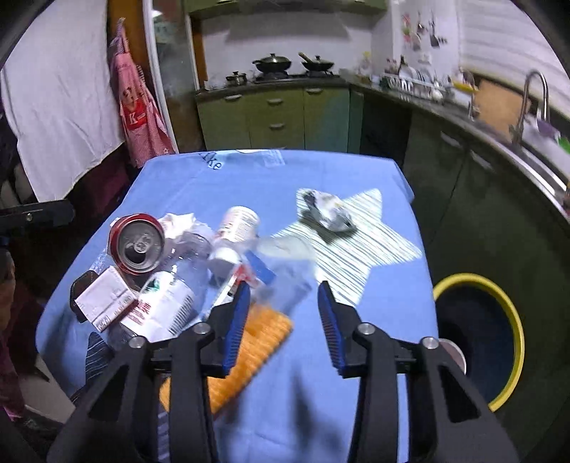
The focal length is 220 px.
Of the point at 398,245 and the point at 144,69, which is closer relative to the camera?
the point at 398,245

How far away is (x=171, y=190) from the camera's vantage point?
1.374 feet

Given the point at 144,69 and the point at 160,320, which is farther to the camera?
the point at 144,69

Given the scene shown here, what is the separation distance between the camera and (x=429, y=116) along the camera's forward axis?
2.310ft

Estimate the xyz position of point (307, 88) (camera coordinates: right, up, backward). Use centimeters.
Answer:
(19.9, 114.9, -146.0)

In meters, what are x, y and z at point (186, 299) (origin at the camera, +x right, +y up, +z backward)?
(-0.090, -0.062, -0.187)

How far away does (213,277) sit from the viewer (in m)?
0.25

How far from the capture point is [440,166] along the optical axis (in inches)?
28.47

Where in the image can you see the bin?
(477, 342)

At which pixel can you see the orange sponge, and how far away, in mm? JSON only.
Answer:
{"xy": [249, 353], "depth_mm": 167}

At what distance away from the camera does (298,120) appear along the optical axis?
1647mm

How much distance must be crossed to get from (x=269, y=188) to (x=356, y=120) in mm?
1542

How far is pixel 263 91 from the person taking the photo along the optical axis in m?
1.46

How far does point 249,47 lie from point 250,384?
238.3 cm

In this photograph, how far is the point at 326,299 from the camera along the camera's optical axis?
103 mm

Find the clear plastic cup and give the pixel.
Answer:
(285, 264)

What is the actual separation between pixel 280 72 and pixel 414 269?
197.0 cm

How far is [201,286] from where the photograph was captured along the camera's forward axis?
22.6 cm

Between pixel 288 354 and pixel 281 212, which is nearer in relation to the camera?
pixel 288 354

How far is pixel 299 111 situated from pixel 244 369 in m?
1.82
